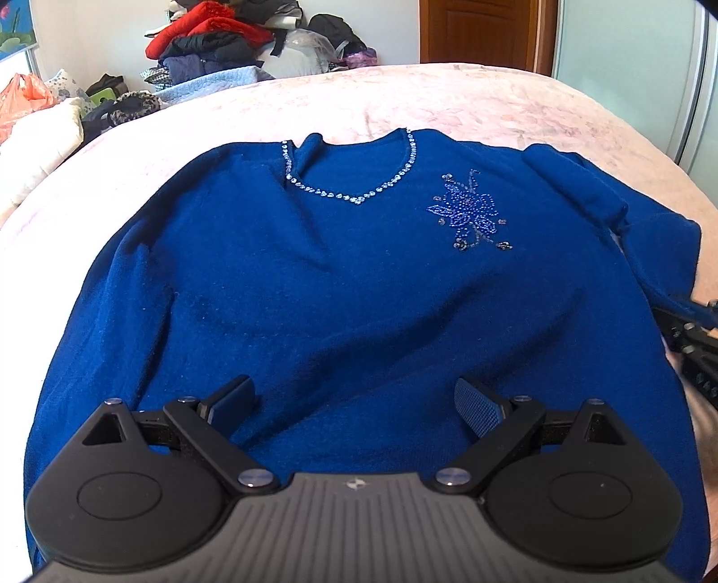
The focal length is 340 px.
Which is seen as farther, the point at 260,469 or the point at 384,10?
the point at 384,10

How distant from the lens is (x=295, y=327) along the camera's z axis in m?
0.202

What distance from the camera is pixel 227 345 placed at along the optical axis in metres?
0.192

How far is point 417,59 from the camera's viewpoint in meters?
1.941

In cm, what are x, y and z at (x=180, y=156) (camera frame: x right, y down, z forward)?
(-25.1, -20.2, 39.9)

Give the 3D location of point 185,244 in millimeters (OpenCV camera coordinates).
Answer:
(-152, -48, 268)

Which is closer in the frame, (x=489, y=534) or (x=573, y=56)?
(x=489, y=534)

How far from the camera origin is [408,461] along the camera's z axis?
141 mm

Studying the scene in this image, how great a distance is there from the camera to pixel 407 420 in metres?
0.152

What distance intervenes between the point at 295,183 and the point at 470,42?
7.941 feet

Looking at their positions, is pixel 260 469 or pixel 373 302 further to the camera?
pixel 373 302

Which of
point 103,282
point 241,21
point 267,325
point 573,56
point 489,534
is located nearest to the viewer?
point 489,534

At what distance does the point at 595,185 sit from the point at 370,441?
0.965 feet

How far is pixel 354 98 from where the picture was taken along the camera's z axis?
0.487 meters

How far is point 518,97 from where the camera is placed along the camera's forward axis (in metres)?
0.484

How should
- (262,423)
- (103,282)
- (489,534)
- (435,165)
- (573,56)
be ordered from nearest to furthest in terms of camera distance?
(489,534), (262,423), (103,282), (435,165), (573,56)

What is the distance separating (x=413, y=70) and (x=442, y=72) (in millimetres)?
64

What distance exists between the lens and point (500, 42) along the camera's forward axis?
5.733 ft

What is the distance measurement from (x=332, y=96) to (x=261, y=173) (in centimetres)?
31.0

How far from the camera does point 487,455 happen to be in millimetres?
66

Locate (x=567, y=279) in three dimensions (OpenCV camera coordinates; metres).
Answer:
(0.152, -0.014, 0.208)

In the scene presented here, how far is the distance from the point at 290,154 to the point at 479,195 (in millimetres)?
209

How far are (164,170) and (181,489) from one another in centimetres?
44.9
